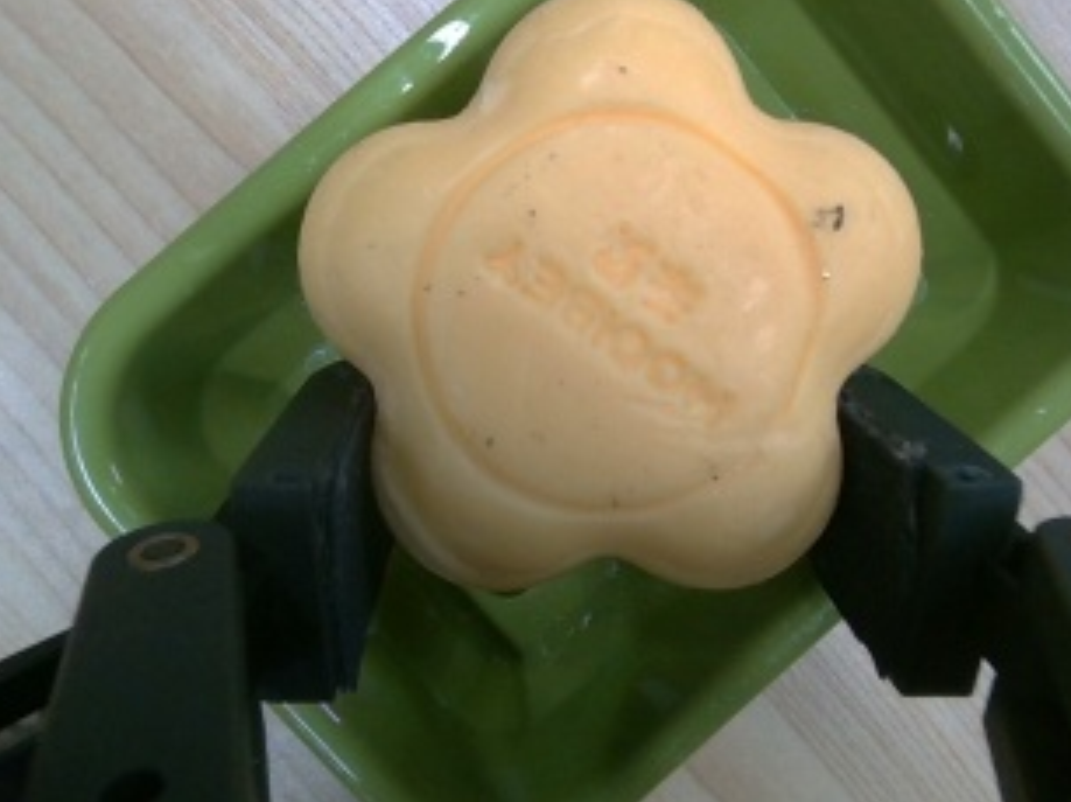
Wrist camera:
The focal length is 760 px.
To pick up the yellow flower-shaped soap at pixel (614, 253), how wide is it across? Round it. Say it as you would aloud. two inches
How long would a straight line from the green soap dish at pixel (547, 691) to the yellow flower-shaped soap at pixel (614, 253) be? Round it. Say it as you would aloud. three inches
